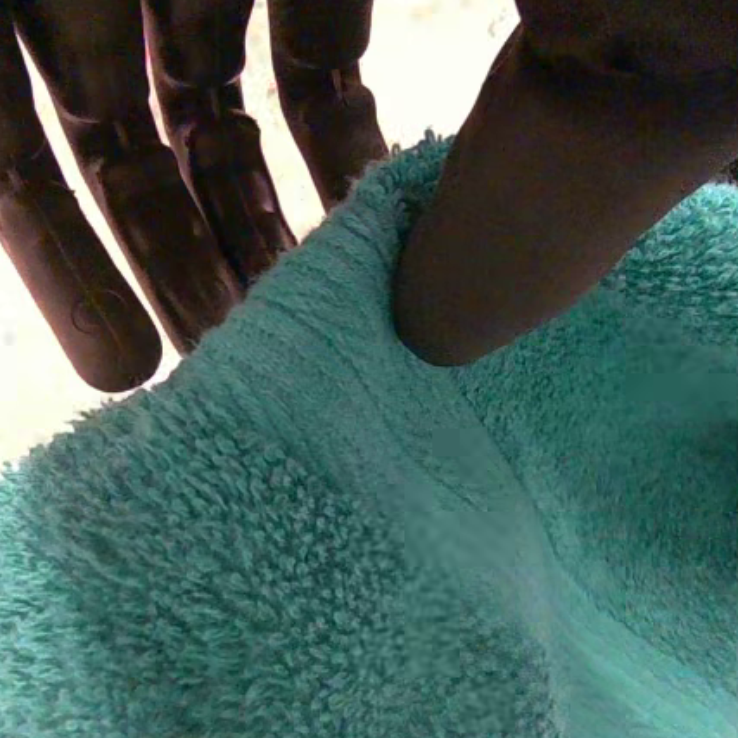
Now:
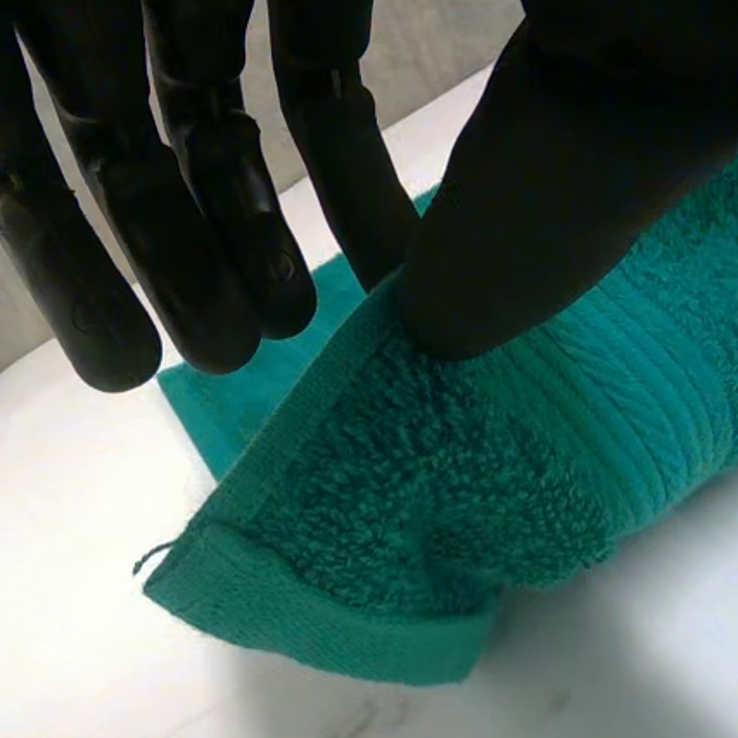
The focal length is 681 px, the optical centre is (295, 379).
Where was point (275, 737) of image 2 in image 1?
out of view
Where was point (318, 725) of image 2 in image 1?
out of view
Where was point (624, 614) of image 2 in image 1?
out of view
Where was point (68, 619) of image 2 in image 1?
out of view
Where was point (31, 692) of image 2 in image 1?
out of view
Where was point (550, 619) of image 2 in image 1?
out of view
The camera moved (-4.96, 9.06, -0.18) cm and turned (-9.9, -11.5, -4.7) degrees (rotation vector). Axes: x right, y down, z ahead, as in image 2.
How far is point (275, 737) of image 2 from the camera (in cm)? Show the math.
In image 1: out of view, so can't triangulate
Depth by eye ~ 19.1 cm
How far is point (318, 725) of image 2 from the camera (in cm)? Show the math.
In image 1: out of view, so can't triangulate
Depth by eye ~ 18.7 cm
